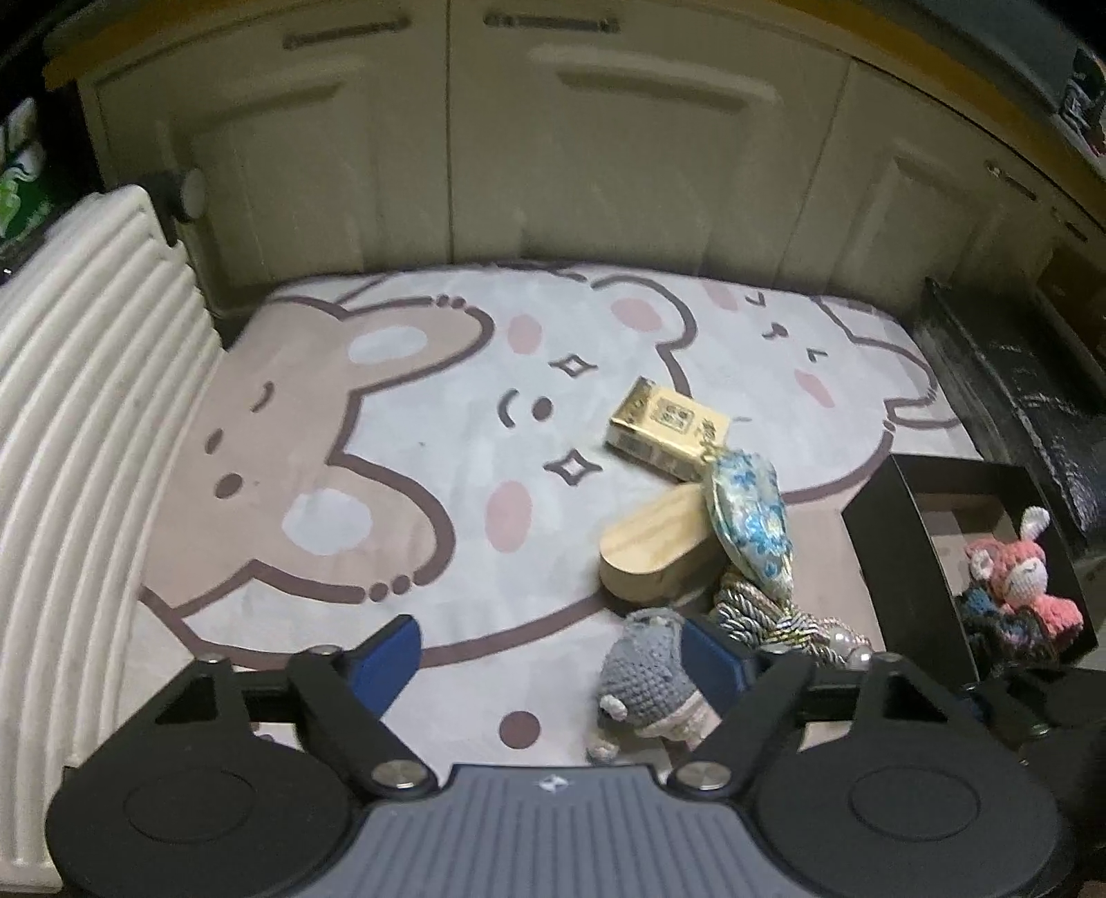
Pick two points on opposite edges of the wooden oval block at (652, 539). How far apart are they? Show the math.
True span ≈ 5.8 cm
Edge pixels: (642, 506), (673, 600)
Span in the image = √((673 - 642)² + (600 - 506)²) = 99 px
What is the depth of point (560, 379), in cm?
38.9
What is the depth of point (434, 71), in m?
0.307
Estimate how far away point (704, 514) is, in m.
0.289
